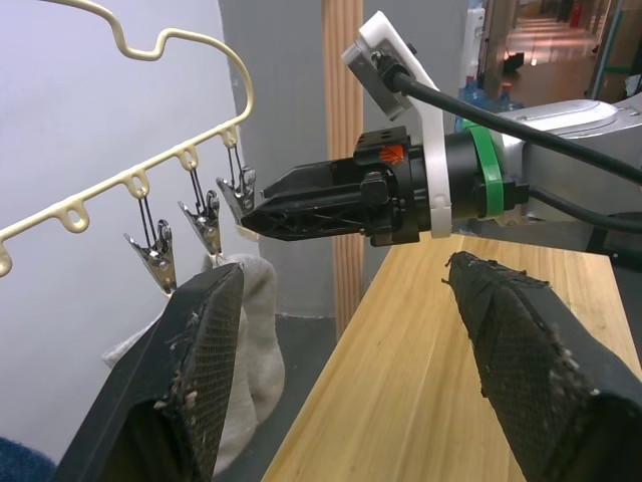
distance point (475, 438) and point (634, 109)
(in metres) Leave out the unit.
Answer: 0.26
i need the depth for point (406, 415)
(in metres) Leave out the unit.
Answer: 0.34
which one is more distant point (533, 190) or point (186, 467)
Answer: point (533, 190)
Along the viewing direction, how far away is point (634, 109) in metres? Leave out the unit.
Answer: 0.19
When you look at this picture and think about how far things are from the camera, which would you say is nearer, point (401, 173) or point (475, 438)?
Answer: point (401, 173)
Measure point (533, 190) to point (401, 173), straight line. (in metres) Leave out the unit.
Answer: 0.06
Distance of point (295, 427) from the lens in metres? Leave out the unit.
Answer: 0.34
